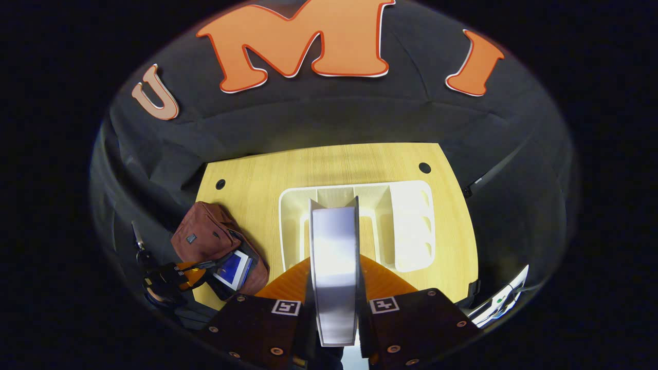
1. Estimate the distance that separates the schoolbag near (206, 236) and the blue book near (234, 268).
About 15.7 centimeters.
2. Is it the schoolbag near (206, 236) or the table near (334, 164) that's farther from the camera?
I'd go with the table.
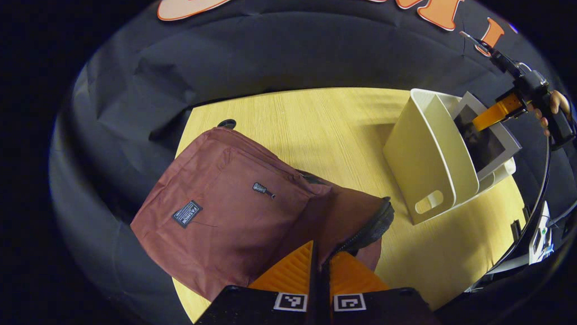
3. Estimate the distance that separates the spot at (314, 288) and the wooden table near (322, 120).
About 46.5 centimeters.
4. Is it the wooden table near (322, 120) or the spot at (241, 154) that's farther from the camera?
I'd go with the wooden table near (322, 120).
